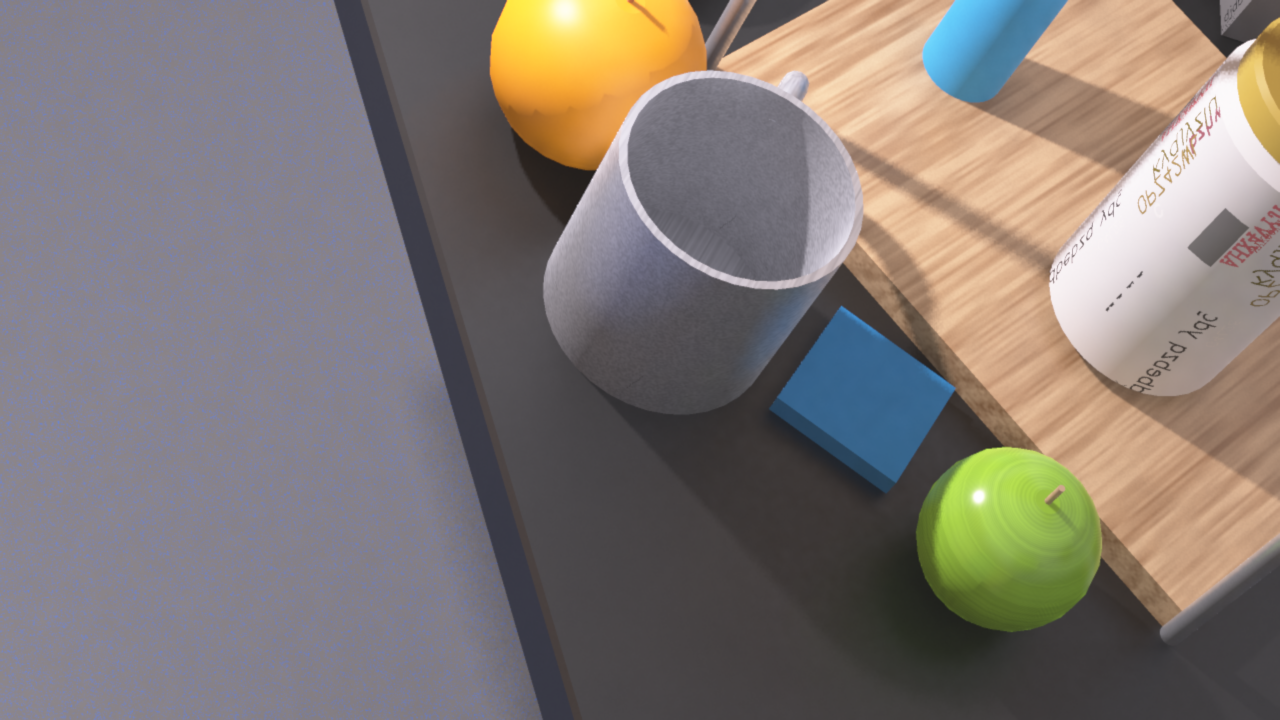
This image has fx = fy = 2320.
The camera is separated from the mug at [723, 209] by 86 cm.
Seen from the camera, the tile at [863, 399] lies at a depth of 85 cm.
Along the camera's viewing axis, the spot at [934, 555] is 80 cm out.
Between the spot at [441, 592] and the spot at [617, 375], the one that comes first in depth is the spot at [617, 375].
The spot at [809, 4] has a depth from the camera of 95 cm.
